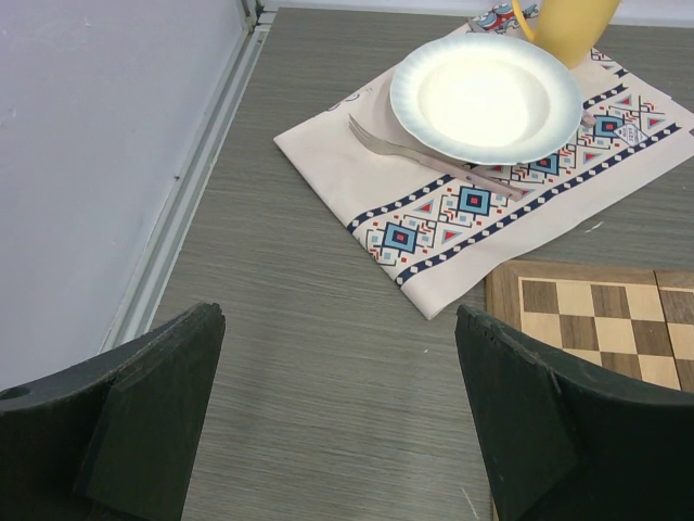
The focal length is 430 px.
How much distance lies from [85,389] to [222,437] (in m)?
0.325

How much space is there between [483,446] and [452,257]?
308mm

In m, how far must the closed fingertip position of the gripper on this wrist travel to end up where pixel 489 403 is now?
0.057

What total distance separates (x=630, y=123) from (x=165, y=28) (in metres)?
0.542

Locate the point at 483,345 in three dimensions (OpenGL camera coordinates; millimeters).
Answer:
(39, -24, -122)

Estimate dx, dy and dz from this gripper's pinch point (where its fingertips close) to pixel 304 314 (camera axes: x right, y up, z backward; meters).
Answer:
(-0.039, -0.031, -0.261)

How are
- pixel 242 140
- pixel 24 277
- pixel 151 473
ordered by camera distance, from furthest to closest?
pixel 242 140, pixel 24 277, pixel 151 473

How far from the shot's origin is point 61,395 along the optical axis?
7.0 cm

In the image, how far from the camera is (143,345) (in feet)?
0.333

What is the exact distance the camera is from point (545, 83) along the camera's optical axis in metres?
0.478

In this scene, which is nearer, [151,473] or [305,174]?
[151,473]

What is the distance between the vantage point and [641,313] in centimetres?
36.3

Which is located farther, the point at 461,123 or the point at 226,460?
the point at 461,123

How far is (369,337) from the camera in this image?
396 mm

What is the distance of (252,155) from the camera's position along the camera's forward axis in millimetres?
503

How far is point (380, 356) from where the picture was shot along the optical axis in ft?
1.271

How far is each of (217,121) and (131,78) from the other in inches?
5.08

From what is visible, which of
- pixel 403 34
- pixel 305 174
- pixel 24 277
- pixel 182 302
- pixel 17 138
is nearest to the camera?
pixel 17 138

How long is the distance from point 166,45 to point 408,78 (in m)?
0.280

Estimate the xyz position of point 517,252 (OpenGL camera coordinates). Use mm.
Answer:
(165, 10, -412)

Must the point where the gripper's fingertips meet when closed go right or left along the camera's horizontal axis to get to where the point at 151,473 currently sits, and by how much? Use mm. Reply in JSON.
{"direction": "left", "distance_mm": 41}

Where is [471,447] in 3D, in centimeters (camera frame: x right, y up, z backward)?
(10.1, -15.2, -34.8)

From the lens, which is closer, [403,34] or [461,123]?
[461,123]

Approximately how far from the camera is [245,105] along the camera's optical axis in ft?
1.772

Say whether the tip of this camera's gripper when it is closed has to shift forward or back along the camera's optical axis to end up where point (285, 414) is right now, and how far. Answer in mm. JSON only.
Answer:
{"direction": "forward", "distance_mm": 221}

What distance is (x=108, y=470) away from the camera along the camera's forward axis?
7.7cm

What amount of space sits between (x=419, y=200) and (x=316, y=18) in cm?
34.6
